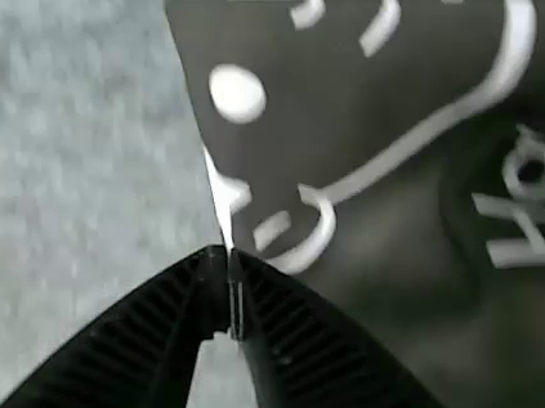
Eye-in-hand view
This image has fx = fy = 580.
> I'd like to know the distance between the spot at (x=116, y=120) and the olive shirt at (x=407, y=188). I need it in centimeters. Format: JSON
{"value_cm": 7.8}
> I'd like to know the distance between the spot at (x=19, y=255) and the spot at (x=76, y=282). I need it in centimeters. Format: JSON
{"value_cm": 1.8}
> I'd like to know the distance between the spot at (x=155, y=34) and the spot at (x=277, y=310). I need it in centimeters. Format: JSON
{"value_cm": 7.4}
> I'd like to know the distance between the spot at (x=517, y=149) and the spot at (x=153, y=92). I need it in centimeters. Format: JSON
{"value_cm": 9.2}
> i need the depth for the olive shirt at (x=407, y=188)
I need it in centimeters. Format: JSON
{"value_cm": 15.5}
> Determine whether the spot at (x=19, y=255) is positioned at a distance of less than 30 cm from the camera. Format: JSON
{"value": true}
